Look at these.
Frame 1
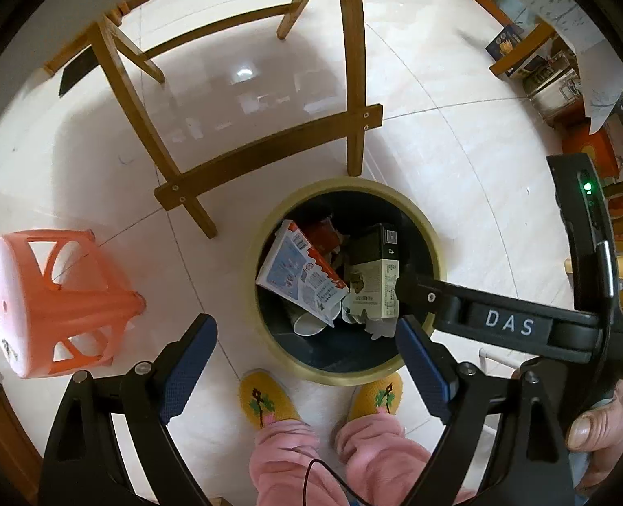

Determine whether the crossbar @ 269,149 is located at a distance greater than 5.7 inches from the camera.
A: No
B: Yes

B: Yes

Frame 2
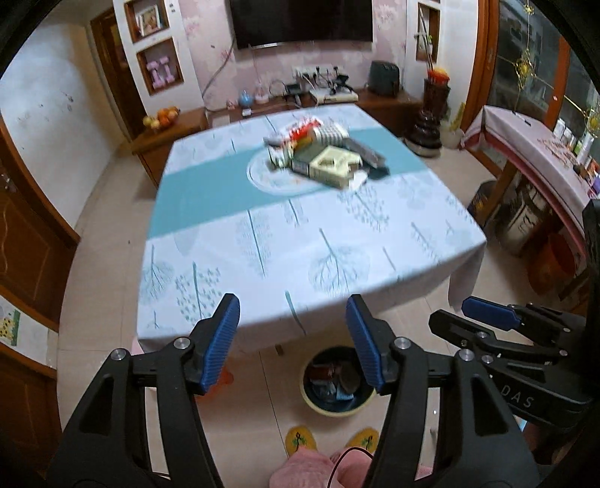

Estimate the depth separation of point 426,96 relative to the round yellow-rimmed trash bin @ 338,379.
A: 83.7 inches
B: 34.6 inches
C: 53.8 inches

B: 34.6 inches

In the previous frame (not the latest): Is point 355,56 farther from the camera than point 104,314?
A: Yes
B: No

B: No

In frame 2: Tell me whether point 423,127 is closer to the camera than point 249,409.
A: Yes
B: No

B: No

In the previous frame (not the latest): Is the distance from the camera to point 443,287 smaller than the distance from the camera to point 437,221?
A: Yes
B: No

A: Yes

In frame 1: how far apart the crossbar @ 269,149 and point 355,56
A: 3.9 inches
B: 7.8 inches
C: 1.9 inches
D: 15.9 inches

B: 7.8 inches

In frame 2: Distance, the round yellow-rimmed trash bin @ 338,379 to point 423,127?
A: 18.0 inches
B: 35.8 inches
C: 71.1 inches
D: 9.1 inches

C: 71.1 inches

